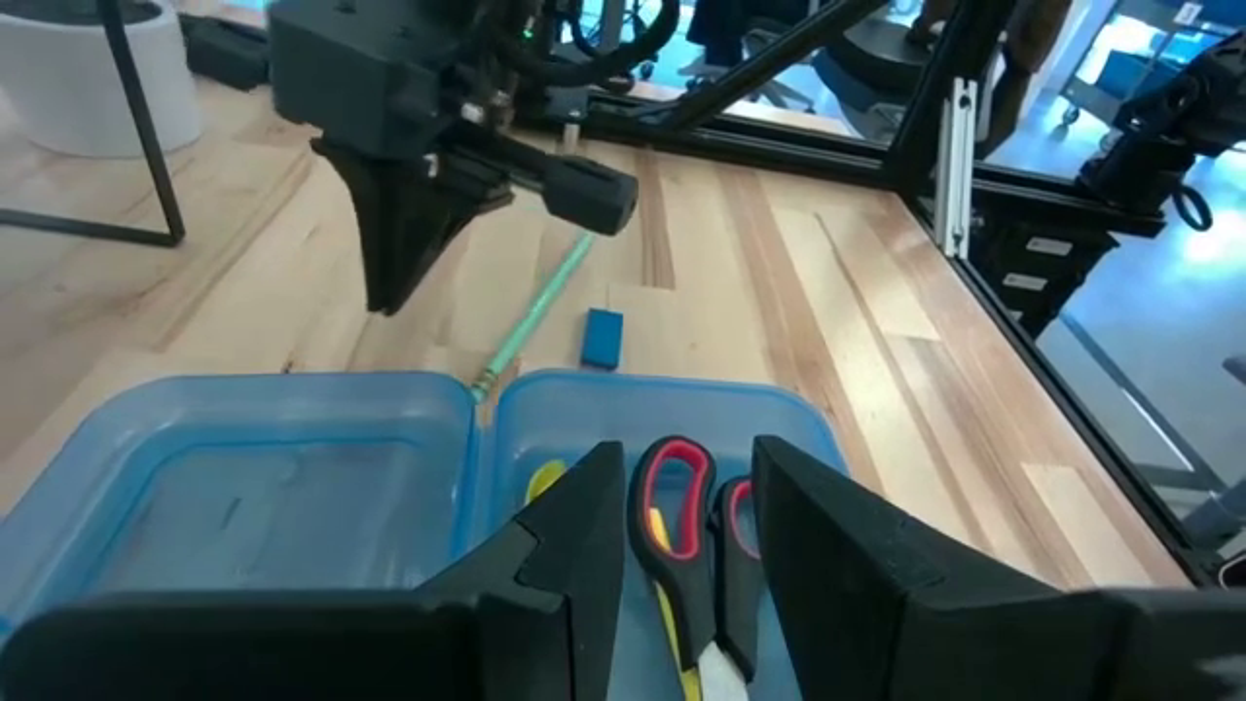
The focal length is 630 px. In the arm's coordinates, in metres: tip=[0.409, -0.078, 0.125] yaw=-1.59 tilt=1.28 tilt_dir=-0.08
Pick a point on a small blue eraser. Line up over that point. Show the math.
Small blue eraser: at (604, 328)
Spot straight below the gripper: below the image
Offset right in the image ≈ -0.001 m
Offset up in the image ≈ 0.207 m
Image right, in the arm's axes = (cos(yaw), sin(yaw)) = (cos(-1.59), sin(-1.59)) = (-0.019, -1.000)
Image up, in the arm's axes = (-sin(yaw), cos(yaw)) = (1.000, -0.019)
Move = offset right × image right + offset up × image up = -0.001 × (-0.019, -1.000) + 0.207 × (1.000, -0.019) = (0.207, -0.003) m
Target = tip + move = (0.409, -0.078) + (0.207, -0.003) = (0.616, -0.081) m
Distance to move = √(0.207² + (-0.003)²) = 0.207 m
Lined up to begin with (within 0.02 m)? 0.207 ≥ 0.02, so no
